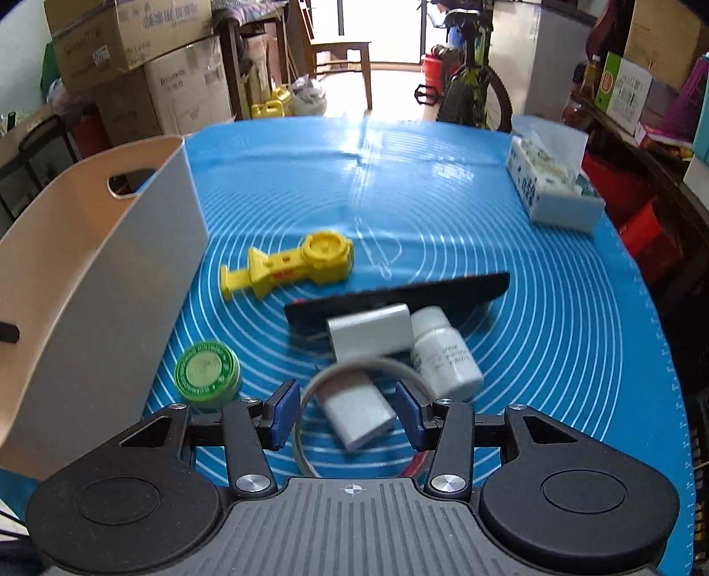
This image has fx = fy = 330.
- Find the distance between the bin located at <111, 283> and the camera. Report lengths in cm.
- 15.5 cm
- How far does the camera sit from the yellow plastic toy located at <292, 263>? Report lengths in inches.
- 10.4 in
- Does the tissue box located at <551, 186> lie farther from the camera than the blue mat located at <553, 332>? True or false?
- True
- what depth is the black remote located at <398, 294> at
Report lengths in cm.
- 21.2 cm
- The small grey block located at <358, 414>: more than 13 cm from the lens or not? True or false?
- True
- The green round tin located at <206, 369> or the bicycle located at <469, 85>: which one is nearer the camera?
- The green round tin
